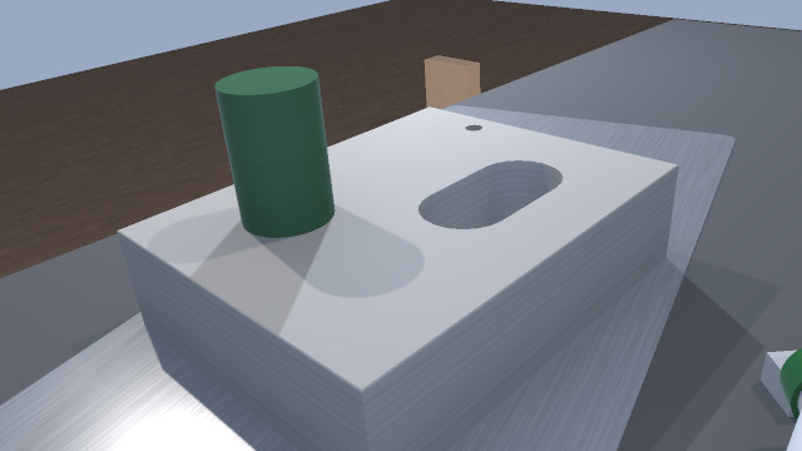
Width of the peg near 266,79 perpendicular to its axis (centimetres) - 4 cm
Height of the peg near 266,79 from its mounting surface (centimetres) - 6 cm
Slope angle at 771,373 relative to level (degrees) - 90°
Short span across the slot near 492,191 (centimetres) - 4 cm
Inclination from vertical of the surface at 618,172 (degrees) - 90°
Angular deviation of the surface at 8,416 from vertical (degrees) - 90°
